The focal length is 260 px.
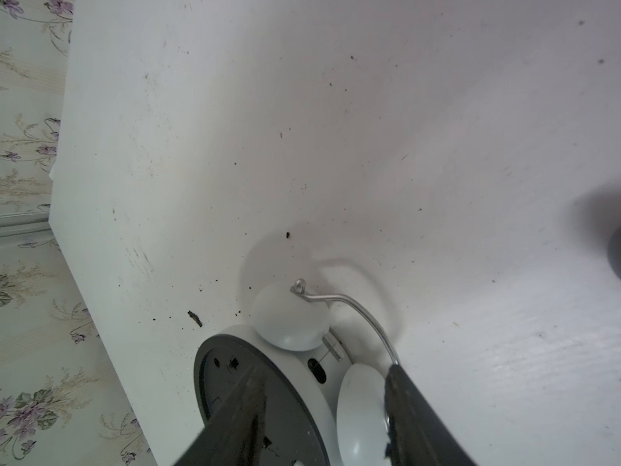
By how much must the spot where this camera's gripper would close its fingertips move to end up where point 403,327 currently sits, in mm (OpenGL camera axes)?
(48, -2, -54)

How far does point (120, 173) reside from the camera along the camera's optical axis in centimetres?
32.8

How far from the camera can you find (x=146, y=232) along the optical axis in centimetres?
31.9

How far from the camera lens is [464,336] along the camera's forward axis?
13.1 centimetres

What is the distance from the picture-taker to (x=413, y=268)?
5.48 inches

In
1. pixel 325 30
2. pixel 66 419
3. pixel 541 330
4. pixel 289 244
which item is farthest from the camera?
pixel 66 419

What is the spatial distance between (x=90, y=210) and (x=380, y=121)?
0.460 meters

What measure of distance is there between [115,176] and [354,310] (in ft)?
1.108

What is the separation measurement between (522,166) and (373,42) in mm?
89

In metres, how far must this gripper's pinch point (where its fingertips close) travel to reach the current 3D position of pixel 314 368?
0.043

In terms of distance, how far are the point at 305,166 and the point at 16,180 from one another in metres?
0.557

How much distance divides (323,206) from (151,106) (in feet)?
0.691

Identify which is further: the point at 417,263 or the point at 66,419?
the point at 66,419

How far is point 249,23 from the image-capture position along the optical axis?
0.564ft

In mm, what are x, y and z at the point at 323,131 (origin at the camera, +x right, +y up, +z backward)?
(8, 57, -155)

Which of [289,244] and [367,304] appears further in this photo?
[289,244]

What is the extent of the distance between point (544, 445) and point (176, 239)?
0.310 m

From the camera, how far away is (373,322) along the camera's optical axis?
6.32 inches

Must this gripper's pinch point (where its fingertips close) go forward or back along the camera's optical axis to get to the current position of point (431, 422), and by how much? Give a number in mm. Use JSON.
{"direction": "back", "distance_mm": 30}

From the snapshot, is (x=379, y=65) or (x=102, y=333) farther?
(x=102, y=333)

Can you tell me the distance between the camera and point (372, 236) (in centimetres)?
15.0

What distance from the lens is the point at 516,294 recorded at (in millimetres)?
114

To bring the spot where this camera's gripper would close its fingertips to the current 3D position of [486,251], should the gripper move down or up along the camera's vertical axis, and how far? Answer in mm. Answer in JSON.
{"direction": "up", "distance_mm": 42}

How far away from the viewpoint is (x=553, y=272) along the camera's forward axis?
0.105 meters

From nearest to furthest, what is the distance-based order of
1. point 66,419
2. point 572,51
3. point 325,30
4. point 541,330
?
1. point 572,51
2. point 541,330
3. point 325,30
4. point 66,419

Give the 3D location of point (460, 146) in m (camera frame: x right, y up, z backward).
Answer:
(0.069, 0.037, -0.115)

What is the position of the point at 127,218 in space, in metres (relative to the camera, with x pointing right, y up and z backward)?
(-0.229, 0.017, -0.342)
